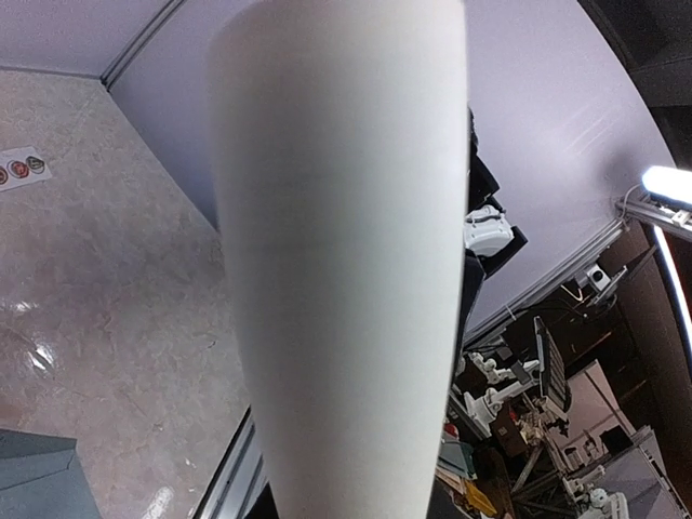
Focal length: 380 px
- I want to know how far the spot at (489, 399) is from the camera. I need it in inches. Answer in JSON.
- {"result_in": 52.7}
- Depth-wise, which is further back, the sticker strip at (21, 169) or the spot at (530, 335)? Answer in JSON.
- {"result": "spot at (530, 335)"}
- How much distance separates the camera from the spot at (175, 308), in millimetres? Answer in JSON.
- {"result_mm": 509}
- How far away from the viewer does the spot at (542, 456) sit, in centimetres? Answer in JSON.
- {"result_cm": 313.7}
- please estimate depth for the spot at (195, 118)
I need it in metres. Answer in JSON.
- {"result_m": 0.755}
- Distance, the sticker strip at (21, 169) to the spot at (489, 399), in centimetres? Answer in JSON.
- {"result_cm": 153.0}
